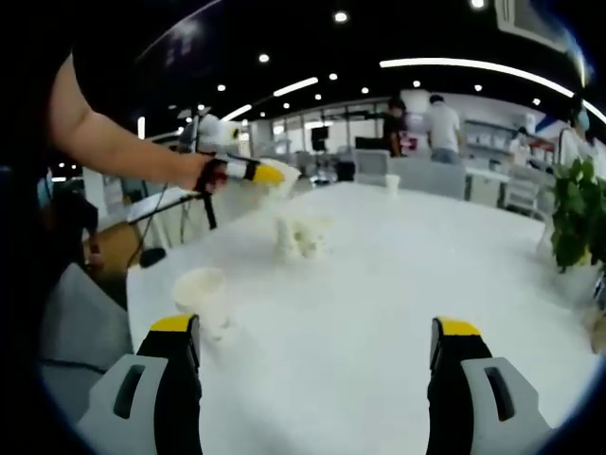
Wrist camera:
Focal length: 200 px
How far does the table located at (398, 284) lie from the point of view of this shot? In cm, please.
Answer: Around 33.7 centimetres.
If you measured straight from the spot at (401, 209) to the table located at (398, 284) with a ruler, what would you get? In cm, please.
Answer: Around 46.4 centimetres.
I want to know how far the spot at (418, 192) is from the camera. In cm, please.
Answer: Around 94.5 centimetres.
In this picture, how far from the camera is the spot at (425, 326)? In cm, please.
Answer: Around 23.8 centimetres.
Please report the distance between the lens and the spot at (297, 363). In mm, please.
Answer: Around 213 millimetres.
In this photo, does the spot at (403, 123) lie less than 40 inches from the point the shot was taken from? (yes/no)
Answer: No.
